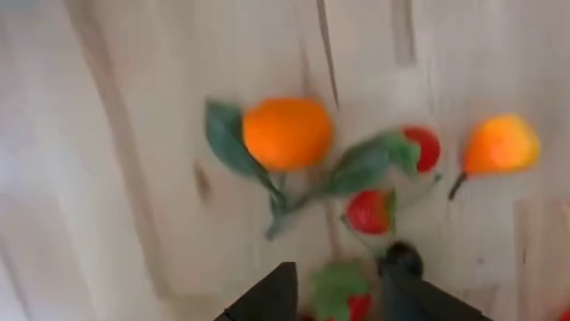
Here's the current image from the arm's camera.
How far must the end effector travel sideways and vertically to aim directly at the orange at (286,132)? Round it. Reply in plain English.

2 centimetres to the left and 3 centimetres up, roughly.

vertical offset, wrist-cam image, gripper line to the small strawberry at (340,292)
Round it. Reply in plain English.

You need 6 centimetres down.

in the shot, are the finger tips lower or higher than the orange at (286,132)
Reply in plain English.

In the shot, the finger tips appear lower than the orange at (286,132).

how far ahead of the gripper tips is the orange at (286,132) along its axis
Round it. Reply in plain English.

8 centimetres forward.

